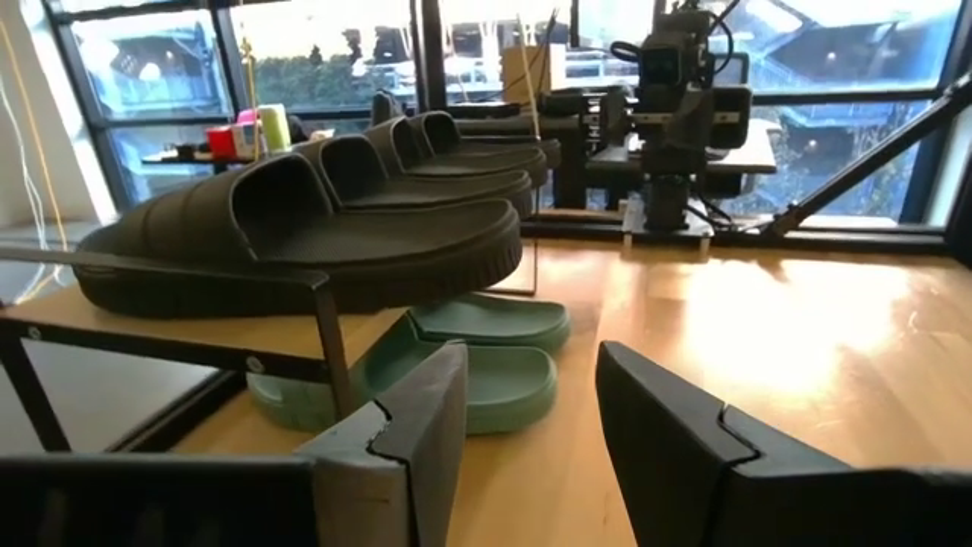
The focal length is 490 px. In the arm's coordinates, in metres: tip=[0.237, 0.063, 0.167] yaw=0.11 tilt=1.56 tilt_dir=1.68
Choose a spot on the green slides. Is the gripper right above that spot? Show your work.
Green slides: pixel (486, 382)
Going straight down, the gripper lands: below the image
Offset right in the image: about -0.017 m
Offset up in the image: about 0.238 m
Image right, in the arm's axes = (cos(yaw), sin(yaw)) = (cos(0.11), sin(0.11)) = (0.994, 0.110)
Image up, in the arm's axes = (-sin(yaw), cos(yaw)) = (-0.110, 0.994)
Move = offset right * image right + offset up * image up = -0.017 * (0.994, 0.110) + 0.238 * (-0.110, 0.994) = (-0.043, 0.235) m
New position = tip + move = (0.237, 0.063) + (-0.043, 0.235) = (0.194, 0.298) m
Length of the move = sqrt((-0.043)^2 + 0.235^2) = 0.239 m
Lined up (within 0.02 m)? 0.239 >= 0.02, so no
